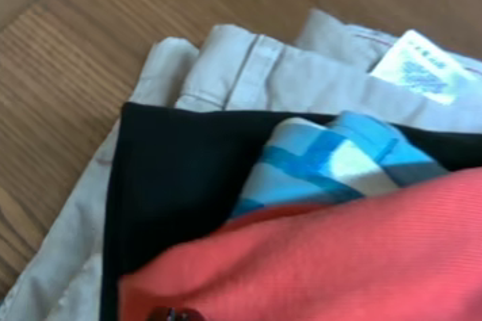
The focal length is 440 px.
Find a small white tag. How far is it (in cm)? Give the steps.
Pixel: (416, 65)
Endpoints: (389, 49), (454, 98)
Apparent size = √((454 - 389)² + (98 - 49)²) = 81 px
Physical size ≈ 3.8 cm
Depth = focal length · physical size / apparent size = 440 · 3.8 / 81 = 20.6 cm
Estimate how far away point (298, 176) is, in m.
0.136
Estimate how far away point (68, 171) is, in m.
0.249
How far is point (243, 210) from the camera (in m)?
0.136
